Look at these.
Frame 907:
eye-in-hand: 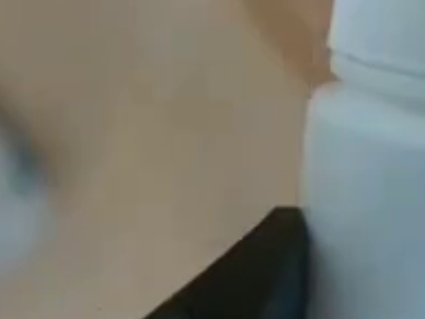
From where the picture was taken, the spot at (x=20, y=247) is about 16.1 centimetres away.
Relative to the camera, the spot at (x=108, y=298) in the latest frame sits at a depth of 15.9 centimetres.
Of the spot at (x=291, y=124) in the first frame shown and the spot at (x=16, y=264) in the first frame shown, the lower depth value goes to the spot at (x=291, y=124) in the first frame shown.
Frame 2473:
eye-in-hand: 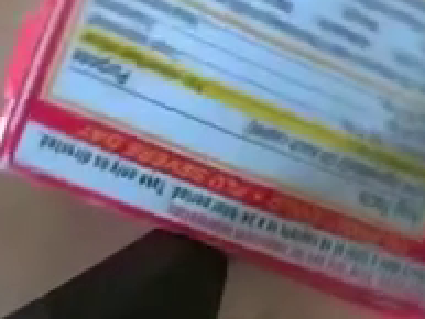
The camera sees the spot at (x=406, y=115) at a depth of 9.1 centimetres.
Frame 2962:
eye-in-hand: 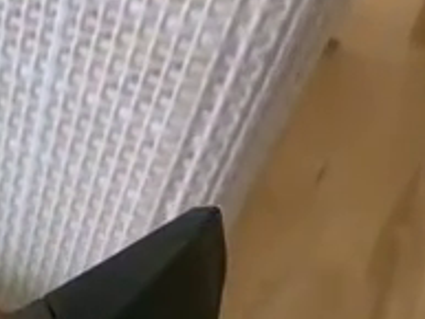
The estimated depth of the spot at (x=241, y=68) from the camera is 15.3 centimetres.
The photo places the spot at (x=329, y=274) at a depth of 24.6 centimetres.
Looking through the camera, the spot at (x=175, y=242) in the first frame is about 15.1 centimetres away.
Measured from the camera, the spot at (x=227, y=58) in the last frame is 15.2 centimetres away.
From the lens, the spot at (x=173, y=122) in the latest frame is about 16.5 centimetres away.
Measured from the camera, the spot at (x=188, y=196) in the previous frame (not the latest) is 9.9 centimetres away.
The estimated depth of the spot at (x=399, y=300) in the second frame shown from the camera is 10.3 centimetres.
